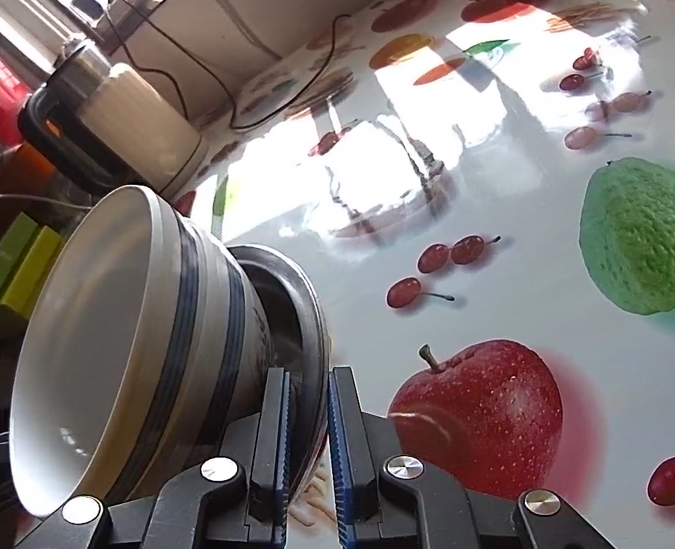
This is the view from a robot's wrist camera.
Prompt: Which lies at a shorter distance from the camera: the surface at 394,80 or the surface at 373,262?
Response: The surface at 373,262

Prompt: Give me the range from the camera to the surface at 582,177. Report lengths in meters.
Response: 0.209 m

Prompt: Give me the depth of the surface at 132,364. Report lengths in meters.
Response: 0.086 m

Prompt: what depth is the surface at 339,279 at
Report lengths in meters.
Response: 0.278 m

Prompt: How far does the surface at 519,510 lie from the point of view of this shot (meters)?
Response: 0.066 m

